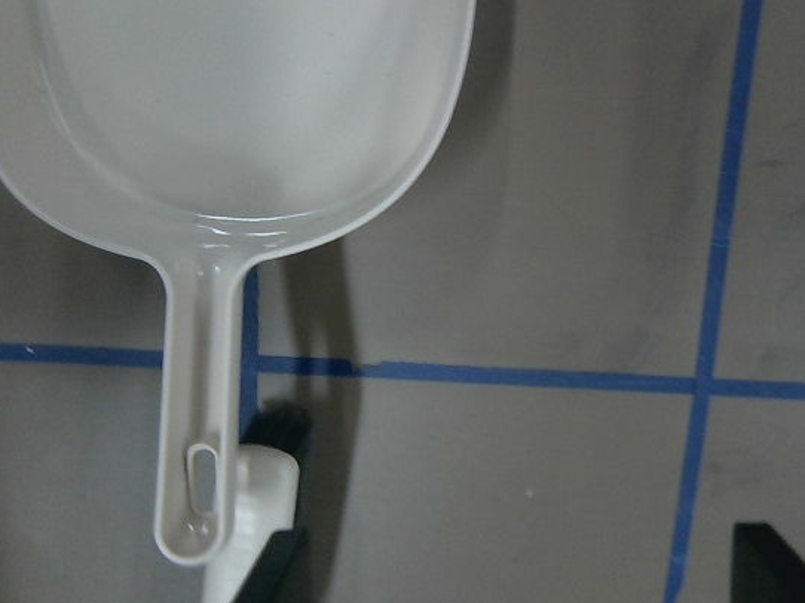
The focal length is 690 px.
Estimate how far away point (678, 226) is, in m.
0.356
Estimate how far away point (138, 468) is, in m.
0.379
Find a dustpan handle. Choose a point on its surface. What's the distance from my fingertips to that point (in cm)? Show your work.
Where the fingertips would meet: at (519, 543), depth ~ 16.0 cm
Dustpan handle: at (195, 492), depth ~ 29.5 cm
Forward = object depth - fingertip depth = 29.5 - 16.0 = 13.5 cm
Right of the fingertips ~ -12.9 cm
Down from the fingertips ~ 2.7 cm
Straight-line distance = sqrt(forward**2 + right**2 + down**2) = sqrt(13.5**2 + (-12.9)**2 + 2.7**2) = 18.9 cm
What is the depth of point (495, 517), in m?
0.384
